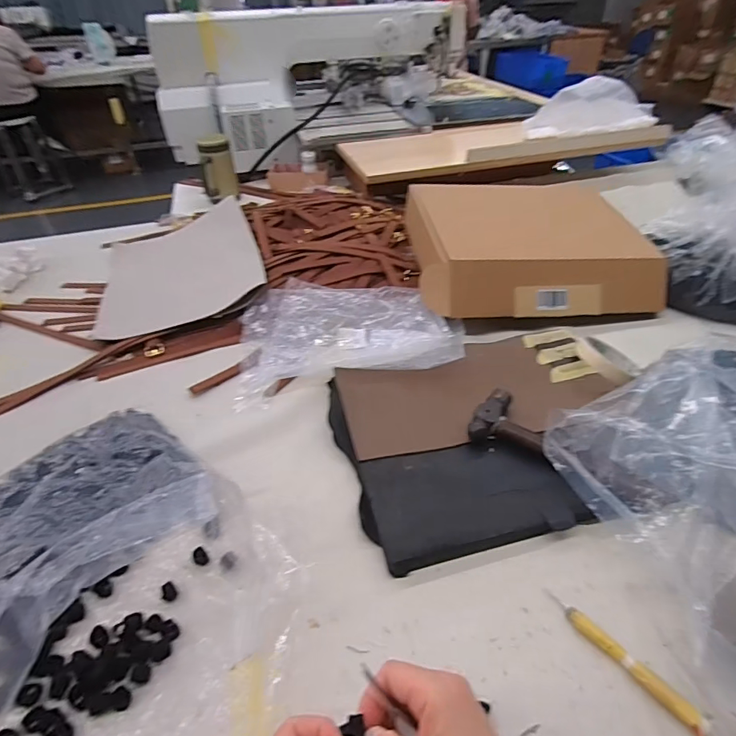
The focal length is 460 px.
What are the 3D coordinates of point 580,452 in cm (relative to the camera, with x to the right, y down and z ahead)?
(21.4, 8.5, 46.1)

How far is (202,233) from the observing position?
885 mm

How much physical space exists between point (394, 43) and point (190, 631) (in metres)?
1.639

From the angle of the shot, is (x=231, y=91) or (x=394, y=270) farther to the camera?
(x=231, y=91)

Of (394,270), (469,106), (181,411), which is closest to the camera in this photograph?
(181,411)

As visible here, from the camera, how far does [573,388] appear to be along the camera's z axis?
57.2 centimetres

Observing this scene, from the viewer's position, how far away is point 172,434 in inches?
21.14

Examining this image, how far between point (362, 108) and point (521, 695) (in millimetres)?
1473

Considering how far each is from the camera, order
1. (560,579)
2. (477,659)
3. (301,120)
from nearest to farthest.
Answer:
(477,659), (560,579), (301,120)

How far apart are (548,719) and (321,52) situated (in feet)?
5.498

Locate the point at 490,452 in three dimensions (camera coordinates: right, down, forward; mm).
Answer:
(133, 92, 497)

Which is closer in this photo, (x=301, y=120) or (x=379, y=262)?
(x=379, y=262)

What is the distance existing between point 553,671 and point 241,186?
124.7cm

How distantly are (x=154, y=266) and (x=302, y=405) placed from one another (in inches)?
18.26

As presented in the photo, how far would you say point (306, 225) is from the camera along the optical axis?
2.936 feet

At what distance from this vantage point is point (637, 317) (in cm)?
74.3

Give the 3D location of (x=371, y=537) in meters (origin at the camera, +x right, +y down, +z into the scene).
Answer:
(0.003, 0.162, 0.436)

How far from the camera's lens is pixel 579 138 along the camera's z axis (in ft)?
4.017

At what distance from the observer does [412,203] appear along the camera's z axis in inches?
31.57

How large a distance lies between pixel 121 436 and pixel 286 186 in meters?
0.935

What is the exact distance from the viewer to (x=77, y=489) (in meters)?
0.413

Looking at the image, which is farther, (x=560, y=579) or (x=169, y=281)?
(x=169, y=281)

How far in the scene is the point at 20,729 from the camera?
33.1cm
